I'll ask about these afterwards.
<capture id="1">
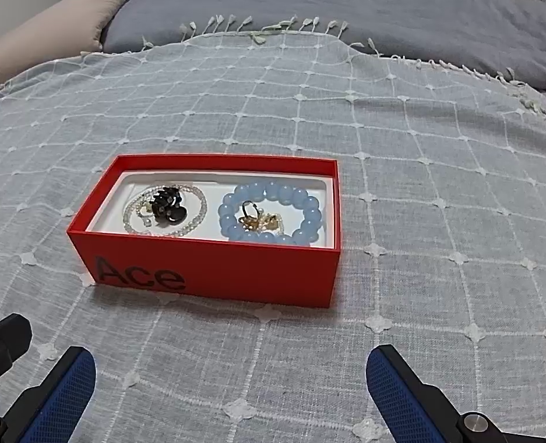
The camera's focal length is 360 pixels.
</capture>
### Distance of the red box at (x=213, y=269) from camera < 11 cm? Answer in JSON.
{"result": false}

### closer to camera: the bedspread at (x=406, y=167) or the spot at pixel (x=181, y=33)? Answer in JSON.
{"result": "bedspread at (x=406, y=167)"}

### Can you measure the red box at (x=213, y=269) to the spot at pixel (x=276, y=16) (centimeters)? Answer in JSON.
{"result_cm": 70}

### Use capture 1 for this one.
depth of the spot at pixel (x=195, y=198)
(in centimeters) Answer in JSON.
{"result_cm": 27}

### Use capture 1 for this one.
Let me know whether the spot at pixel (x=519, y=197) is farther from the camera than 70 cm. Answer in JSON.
{"result": false}

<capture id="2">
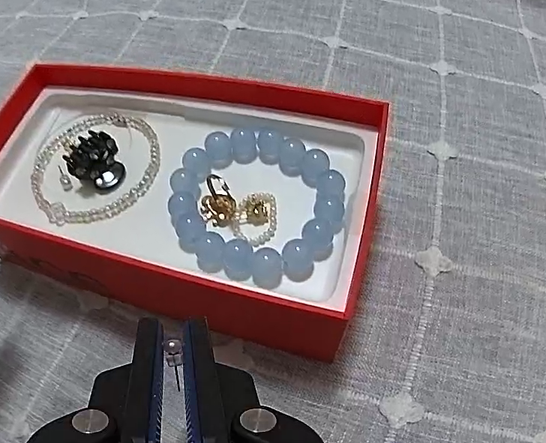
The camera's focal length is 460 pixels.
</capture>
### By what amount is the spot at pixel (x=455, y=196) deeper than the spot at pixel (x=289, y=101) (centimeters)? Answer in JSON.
{"result_cm": 3}

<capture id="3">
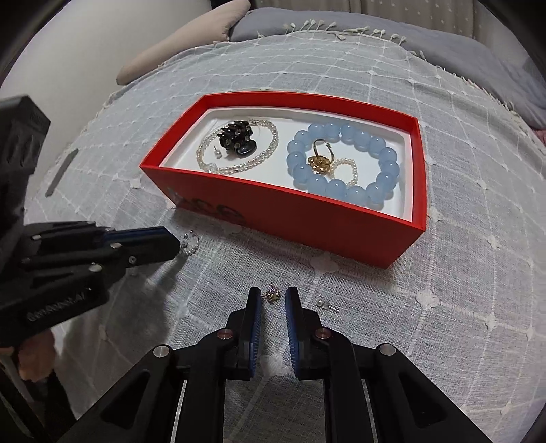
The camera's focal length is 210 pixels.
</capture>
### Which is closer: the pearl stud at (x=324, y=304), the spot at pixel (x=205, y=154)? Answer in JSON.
{"result": "pearl stud at (x=324, y=304)"}

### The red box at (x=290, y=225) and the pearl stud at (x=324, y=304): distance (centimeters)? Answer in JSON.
{"result_cm": 5}

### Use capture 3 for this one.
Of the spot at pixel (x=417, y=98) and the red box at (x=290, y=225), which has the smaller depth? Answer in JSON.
{"result": "red box at (x=290, y=225)"}

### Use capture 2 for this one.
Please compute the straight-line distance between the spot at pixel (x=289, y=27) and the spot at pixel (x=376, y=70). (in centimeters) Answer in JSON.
{"result_cm": 7}

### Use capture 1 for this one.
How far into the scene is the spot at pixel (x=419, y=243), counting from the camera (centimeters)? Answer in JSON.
{"result_cm": 28}

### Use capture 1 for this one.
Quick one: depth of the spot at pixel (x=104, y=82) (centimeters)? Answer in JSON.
{"result_cm": 61}

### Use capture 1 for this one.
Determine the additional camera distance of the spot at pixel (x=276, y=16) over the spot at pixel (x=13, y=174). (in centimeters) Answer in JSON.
{"result_cm": 33}

